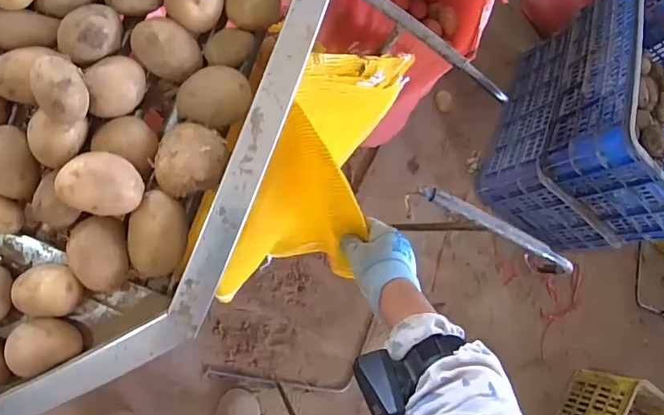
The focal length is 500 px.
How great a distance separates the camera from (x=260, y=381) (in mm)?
1094

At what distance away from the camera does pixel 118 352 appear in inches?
11.84

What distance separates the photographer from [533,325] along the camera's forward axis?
130.8 centimetres

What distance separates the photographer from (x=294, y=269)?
115.0cm

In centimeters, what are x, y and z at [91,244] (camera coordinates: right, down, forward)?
(-16.6, 2.6, 31.5)

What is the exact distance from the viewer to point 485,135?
134.3 cm

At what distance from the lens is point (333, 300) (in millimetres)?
1182

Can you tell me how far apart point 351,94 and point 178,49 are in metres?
0.278

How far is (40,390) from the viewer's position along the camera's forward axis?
0.941 feet

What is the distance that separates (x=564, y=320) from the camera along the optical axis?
136.6 cm

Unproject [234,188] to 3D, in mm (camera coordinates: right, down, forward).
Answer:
(-65, -13, 327)

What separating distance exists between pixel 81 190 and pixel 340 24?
1.440ft

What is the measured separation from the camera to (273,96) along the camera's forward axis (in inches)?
13.17

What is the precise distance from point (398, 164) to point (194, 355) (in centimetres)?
67.7

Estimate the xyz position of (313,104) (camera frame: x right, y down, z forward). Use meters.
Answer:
(-0.018, -0.115, 0.550)

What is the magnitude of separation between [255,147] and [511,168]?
0.988 m
